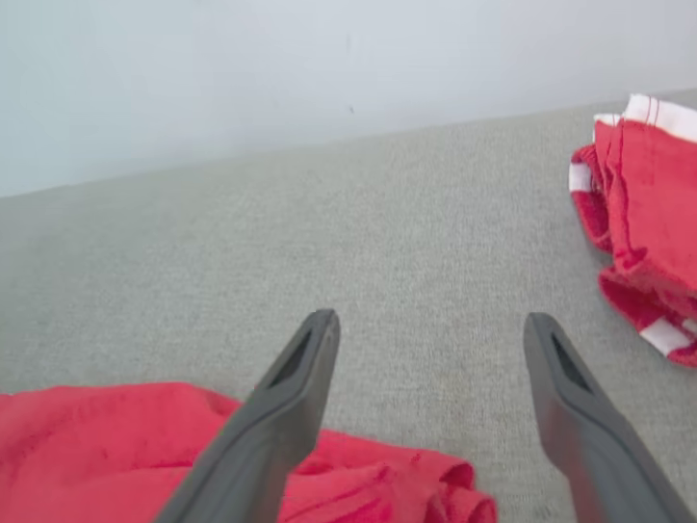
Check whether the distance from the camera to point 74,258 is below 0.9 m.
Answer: Yes.
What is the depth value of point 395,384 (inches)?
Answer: 9.1 in.
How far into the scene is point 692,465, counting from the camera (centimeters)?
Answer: 16.6 cm.
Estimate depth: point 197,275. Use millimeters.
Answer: 338 mm.
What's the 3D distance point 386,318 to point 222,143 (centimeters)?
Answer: 59.6 cm.
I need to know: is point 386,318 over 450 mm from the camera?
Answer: No.
